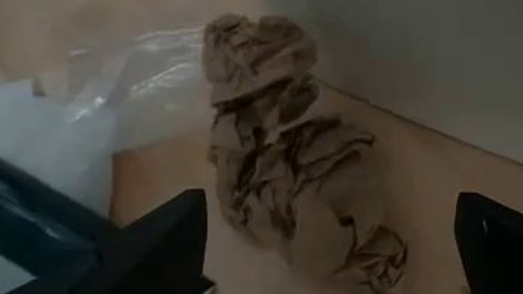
### Tell me how much farther the gripper must advance to line up with the crumpled brown paper ball at (x=286, y=147). No need to be exact.
Close to 41 millimetres.

### In this wrist-cam shot, is the crumpled brown paper ball at (x=286, y=147) on the left or the right side of the fingers?
Looks like left.

